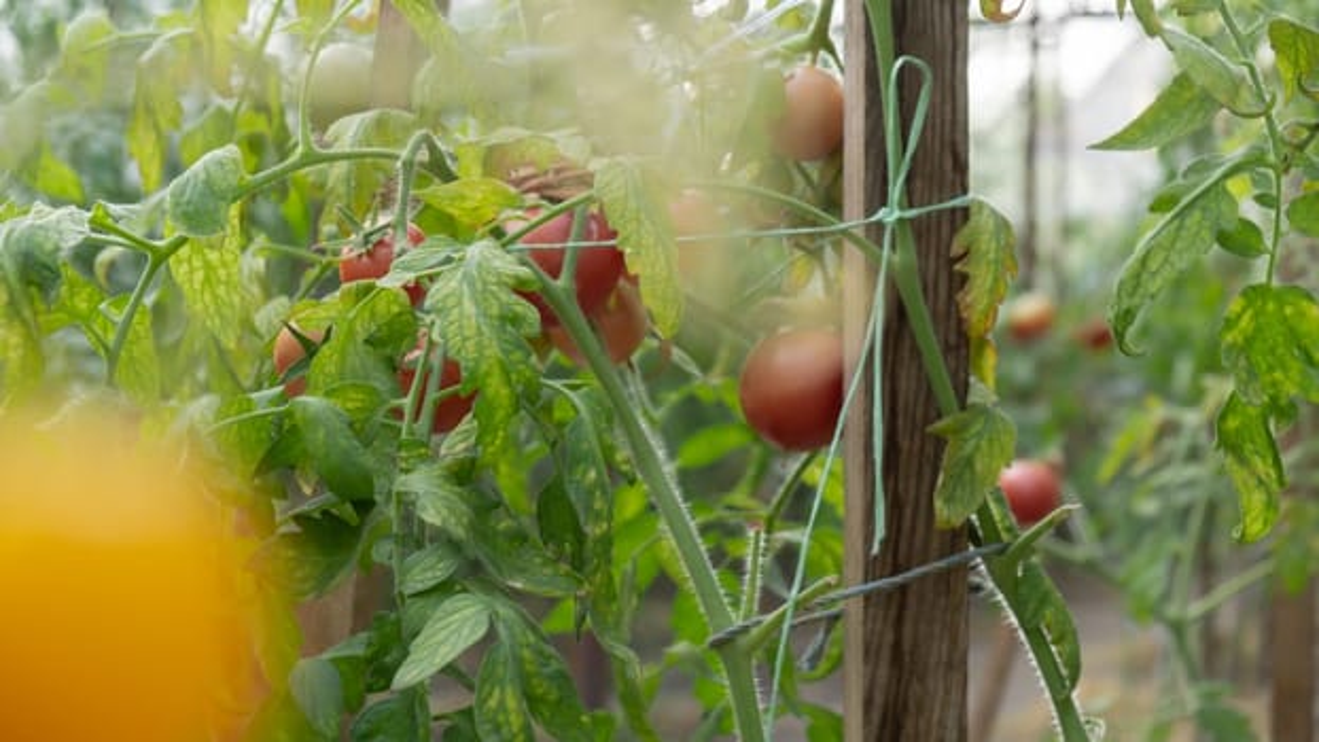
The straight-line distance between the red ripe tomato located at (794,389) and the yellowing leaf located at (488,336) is 0.3m.
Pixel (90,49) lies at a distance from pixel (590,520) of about 0.5m.
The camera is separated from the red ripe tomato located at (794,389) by 1.5m.
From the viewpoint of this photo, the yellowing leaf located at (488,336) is 1.2m away.
